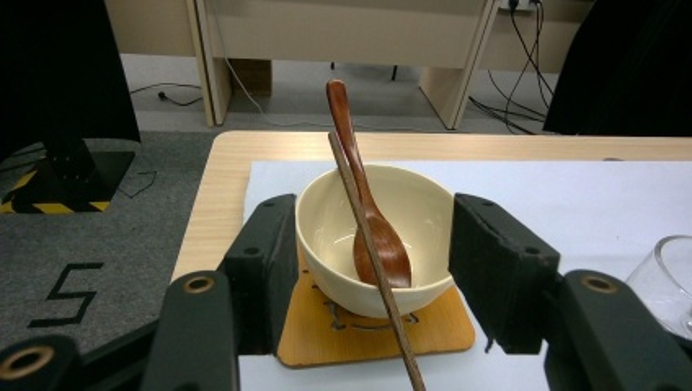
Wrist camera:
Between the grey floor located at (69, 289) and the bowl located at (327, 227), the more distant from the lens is the grey floor.
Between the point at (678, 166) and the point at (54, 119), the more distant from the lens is the point at (54, 119).
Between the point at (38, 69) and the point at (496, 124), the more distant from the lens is the point at (496, 124).
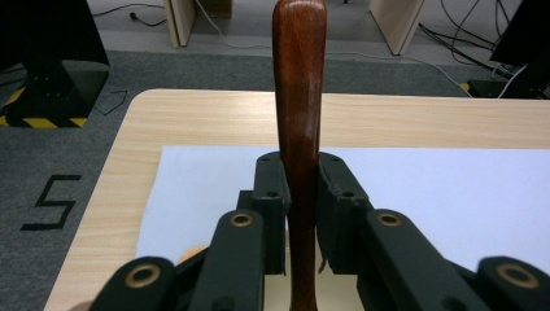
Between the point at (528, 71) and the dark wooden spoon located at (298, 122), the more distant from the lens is the point at (528, 71).
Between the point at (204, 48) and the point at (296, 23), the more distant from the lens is the point at (204, 48).
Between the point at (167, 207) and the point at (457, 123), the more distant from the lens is the point at (457, 123).
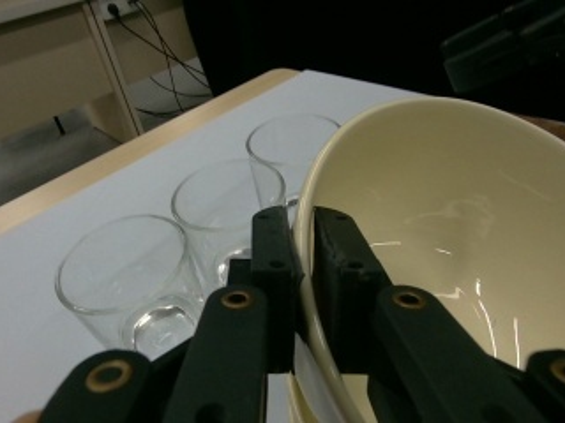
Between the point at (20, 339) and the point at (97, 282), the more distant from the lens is the point at (20, 339).
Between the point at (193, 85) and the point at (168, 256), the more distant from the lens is the point at (193, 85).
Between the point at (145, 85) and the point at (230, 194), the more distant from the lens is the point at (145, 85).
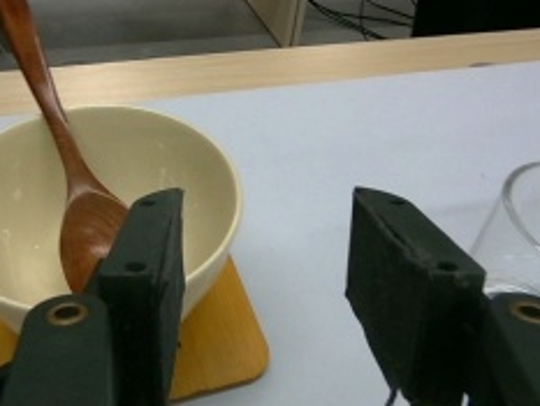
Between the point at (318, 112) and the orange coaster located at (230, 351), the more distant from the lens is the point at (318, 112).
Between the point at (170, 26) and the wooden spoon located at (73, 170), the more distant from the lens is the point at (170, 26).
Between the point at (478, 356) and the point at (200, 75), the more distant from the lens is the point at (200, 75).
